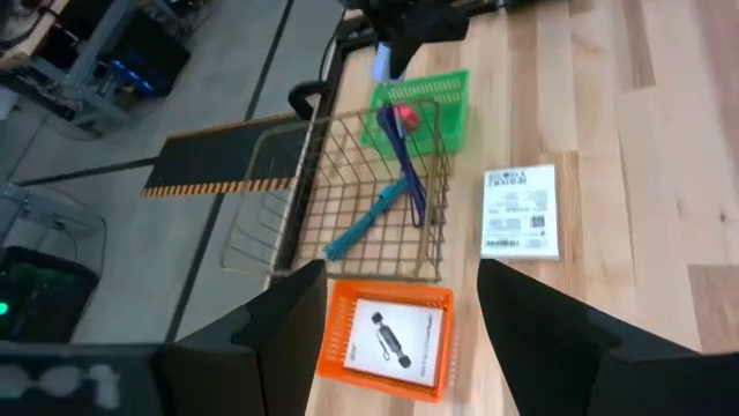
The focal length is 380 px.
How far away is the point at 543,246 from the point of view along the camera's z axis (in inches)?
16.54

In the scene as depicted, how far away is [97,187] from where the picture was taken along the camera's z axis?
2912 mm

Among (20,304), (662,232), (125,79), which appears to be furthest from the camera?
(125,79)

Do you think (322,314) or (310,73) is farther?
(310,73)

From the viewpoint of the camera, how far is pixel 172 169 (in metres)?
2.54

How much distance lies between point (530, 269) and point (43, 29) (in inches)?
135.17

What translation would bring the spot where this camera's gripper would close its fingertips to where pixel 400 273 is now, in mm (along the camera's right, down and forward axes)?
(28, 64, 396)

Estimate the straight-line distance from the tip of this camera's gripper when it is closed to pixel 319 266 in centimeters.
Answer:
2.7

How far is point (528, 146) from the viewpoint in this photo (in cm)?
50.3

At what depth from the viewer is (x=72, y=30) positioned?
2726 mm

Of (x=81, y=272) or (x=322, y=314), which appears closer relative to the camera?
(x=322, y=314)

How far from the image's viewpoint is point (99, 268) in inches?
93.53

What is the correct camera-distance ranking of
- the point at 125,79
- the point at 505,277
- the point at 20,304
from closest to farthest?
the point at 505,277, the point at 20,304, the point at 125,79

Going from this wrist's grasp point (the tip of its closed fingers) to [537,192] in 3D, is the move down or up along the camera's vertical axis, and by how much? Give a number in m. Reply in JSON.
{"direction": "up", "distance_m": 0.042}

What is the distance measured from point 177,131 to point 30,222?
3.967ft

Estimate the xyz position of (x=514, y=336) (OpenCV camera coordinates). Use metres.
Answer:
(0.033, 0.029, 0.086)

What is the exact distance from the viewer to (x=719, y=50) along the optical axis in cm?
44.3

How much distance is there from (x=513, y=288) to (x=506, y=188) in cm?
41.1

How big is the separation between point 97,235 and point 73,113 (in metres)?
1.28

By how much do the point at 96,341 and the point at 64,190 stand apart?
1.81 m

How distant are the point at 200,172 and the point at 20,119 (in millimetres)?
3022

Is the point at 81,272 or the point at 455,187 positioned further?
the point at 81,272

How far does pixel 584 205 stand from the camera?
0.44 m

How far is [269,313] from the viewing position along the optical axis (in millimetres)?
70

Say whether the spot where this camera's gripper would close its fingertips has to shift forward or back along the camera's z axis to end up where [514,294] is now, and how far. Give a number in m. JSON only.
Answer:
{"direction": "back", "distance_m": 0.025}

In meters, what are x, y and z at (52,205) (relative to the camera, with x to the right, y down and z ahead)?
(-2.131, -0.044, 2.464)

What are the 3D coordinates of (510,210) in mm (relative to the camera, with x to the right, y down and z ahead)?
(169, -1, 456)
